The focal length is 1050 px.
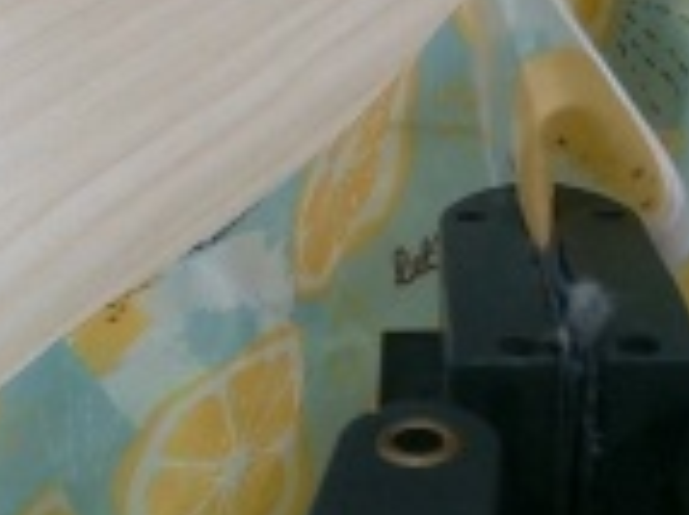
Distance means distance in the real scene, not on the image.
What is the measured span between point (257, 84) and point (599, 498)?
22.1 cm

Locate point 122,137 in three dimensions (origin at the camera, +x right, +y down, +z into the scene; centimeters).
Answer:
(-5.7, -3.2, 28.0)

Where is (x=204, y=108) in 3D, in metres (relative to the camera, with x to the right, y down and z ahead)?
(-0.036, -0.040, 0.283)

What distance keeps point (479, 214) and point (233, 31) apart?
0.20 m

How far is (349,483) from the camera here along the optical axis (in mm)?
69

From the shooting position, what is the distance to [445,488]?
6.8 centimetres

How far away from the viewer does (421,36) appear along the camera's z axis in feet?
0.95

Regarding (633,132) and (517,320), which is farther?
(633,132)

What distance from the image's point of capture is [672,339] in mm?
80

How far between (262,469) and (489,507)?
14.2cm

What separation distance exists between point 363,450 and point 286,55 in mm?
230

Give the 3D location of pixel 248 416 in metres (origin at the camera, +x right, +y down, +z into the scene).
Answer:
(-0.018, 0.031, 0.211)

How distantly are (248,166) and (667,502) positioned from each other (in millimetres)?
202

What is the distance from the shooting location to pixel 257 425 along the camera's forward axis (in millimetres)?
209

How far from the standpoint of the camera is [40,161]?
279 millimetres

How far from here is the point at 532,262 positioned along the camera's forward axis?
99mm

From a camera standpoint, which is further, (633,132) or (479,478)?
(633,132)

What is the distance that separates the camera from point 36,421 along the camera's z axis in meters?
0.21

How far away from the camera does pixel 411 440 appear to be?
0.247 ft
